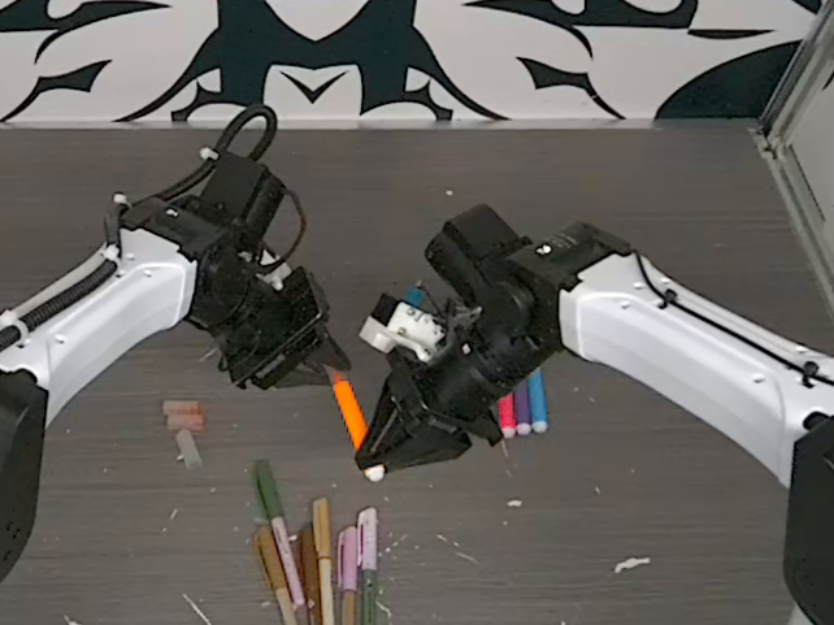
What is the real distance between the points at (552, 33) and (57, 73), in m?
0.604
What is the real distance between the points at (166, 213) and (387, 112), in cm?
61.7
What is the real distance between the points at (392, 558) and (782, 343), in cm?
45.2
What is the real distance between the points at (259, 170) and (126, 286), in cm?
18.3
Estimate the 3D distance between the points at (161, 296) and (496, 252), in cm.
25.4
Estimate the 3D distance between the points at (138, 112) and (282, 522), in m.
0.580
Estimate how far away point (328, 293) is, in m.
0.835
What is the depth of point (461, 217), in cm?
74.6
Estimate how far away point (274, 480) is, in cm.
93.3
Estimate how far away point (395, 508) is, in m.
0.914
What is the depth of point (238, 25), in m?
1.161
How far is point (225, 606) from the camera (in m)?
0.861
